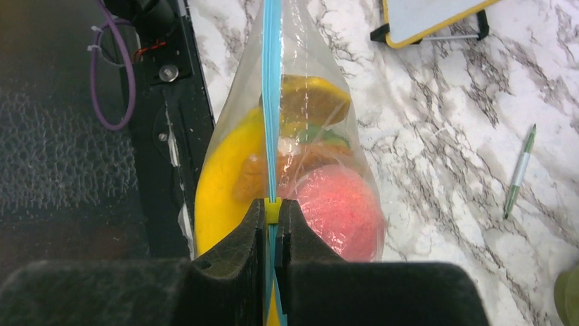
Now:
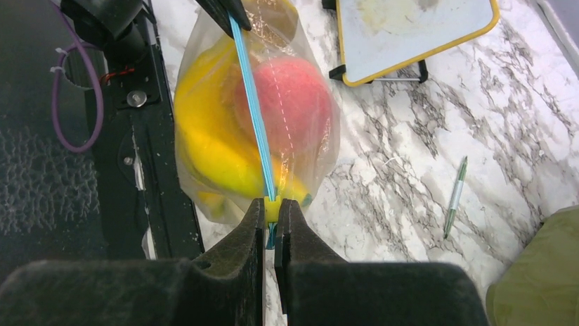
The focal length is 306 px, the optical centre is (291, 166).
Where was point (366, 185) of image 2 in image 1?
[412, 159]
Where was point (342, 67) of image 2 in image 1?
[385, 26]
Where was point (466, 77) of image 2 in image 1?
[539, 30]
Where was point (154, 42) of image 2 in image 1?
[184, 13]
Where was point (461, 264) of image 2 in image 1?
[524, 248]
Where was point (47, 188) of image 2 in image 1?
[90, 165]
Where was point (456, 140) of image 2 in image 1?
[522, 105]
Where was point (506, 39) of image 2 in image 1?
out of view
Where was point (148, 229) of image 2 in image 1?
[184, 205]
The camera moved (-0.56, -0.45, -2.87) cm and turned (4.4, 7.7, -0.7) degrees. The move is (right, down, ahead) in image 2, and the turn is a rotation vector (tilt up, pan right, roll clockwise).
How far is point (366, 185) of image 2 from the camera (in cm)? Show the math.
Same point in image 1: (412, 159)
Lens distortion: small
Without the rotation = (412, 159) rotated by (-4.4, -7.7, 0.7) degrees = (367, 184)
Disparity in x = 367 − 366 = 1 px, too small to triangulate
Depth ≈ 46.2 cm
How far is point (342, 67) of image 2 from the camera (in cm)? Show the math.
Same point in image 1: (385, 26)
Lens distortion: small
Without the rotation = (385, 26) rotated by (-4.4, -7.7, 0.7) degrees = (341, 58)
Disparity in y = 58 − 67 = -9 px, too small to triangulate
Depth ≈ 47.7 cm
